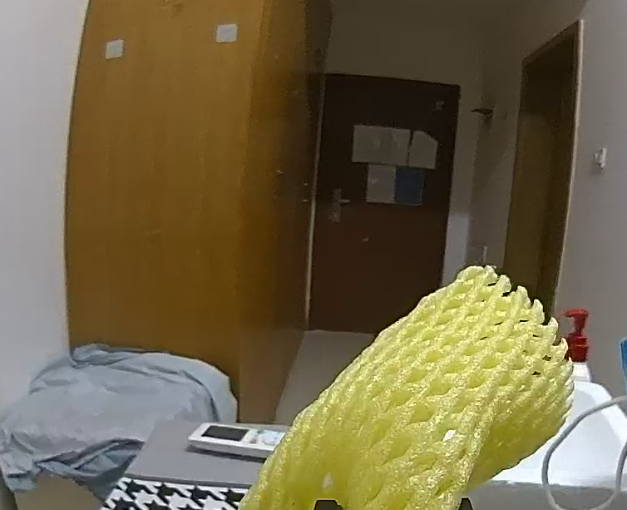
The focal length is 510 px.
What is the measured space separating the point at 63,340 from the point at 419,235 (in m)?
2.99

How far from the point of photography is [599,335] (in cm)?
166.5

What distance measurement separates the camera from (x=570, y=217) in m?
2.05

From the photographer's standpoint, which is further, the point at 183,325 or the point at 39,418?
the point at 183,325

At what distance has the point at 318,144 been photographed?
394.7cm

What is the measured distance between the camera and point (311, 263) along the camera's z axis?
13.322 feet

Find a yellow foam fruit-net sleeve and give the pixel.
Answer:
(429, 403)

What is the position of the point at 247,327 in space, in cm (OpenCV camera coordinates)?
(-21.9, 23.3, 167.4)

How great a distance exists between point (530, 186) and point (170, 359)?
2243 mm

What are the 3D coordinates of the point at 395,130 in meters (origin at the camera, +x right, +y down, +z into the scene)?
(0.607, -0.996, 3.922)

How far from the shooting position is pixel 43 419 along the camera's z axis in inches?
44.45

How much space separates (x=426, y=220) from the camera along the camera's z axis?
397.0 cm

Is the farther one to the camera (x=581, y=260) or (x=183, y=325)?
(x=581, y=260)

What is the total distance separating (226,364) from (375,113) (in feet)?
9.47

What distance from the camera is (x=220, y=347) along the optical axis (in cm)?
153.2

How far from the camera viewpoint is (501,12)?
11.074 feet

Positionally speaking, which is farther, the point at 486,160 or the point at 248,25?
the point at 486,160

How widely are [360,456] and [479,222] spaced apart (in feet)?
12.13
